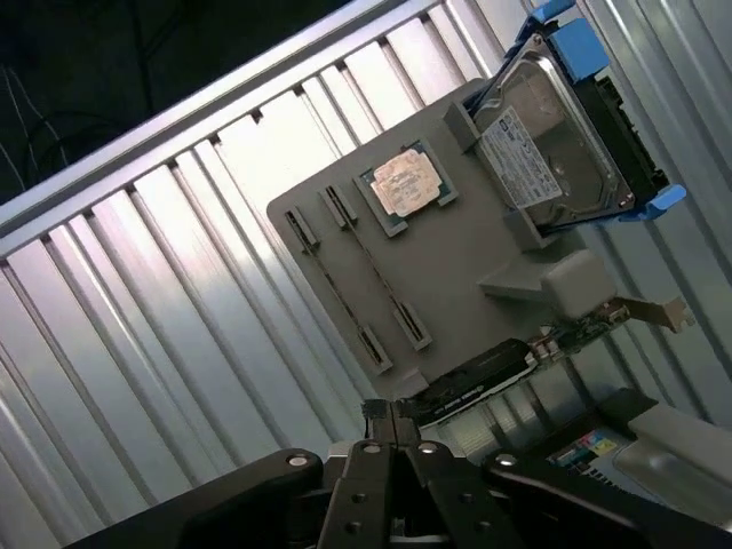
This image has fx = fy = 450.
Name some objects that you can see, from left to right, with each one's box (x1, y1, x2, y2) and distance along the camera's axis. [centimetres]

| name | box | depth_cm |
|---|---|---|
| computer processor chip | [356, 141, 458, 226] | 34.8 |
| computer processor chip | [471, 33, 638, 230] | 26.1 |

